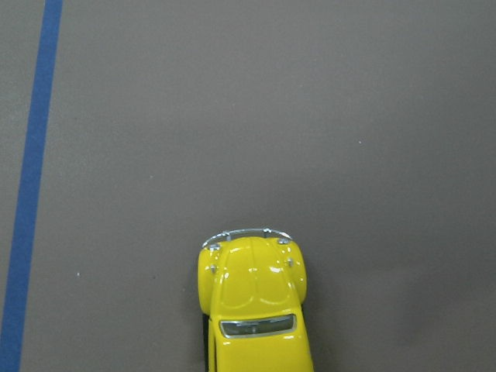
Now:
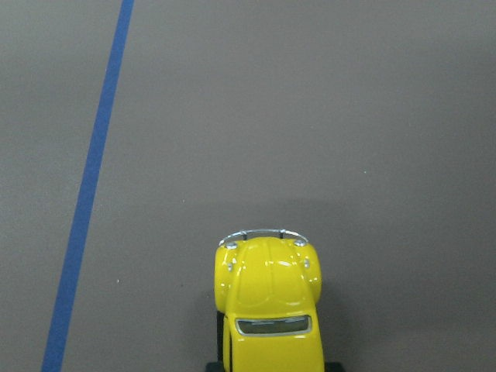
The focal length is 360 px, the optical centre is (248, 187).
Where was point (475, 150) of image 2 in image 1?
[479, 116]
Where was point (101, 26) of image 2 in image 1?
out of view
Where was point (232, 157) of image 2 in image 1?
[208, 122]
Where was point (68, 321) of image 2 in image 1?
[22, 322]
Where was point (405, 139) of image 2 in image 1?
[405, 102]
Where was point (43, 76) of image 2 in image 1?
out of view
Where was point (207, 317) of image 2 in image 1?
[184, 311]
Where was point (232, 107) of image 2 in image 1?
[206, 57]
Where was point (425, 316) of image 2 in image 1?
[417, 303]
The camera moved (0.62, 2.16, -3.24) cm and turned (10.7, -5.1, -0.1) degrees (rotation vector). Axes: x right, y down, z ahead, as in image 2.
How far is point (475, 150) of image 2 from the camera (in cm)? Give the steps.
Same point in image 1: (479, 116)
Lens distortion: small
Corrected for the turn = (479, 116) rotated by (-10.7, 5.1, 0.1) degrees = (522, 182)
Disparity in x = 522 − 475 = 47 px
Pixels from centre = 522 − 248 = 274 px
Depth = (focal length × move right − pixels from centre × move ahead) ÷ disparity = (360 × 0.62 − 274 × (-3.24)) ÷ 47 = (223.2 − (-887.76)) ÷ 47 = 1110.96 ÷ 47 = 23.6 cm
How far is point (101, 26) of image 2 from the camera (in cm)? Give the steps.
Same point in image 1: out of view, so can't triangulate
Depth by eye ≈ 30.0 cm
